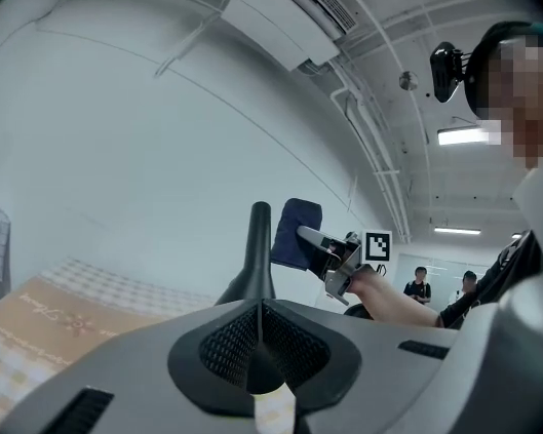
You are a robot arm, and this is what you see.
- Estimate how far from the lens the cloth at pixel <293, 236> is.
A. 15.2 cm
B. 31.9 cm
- B
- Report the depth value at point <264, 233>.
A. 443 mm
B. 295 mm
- B
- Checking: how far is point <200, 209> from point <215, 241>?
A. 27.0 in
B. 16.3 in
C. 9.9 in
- C
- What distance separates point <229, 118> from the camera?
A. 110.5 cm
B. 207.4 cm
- A
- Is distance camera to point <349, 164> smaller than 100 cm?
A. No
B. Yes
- A
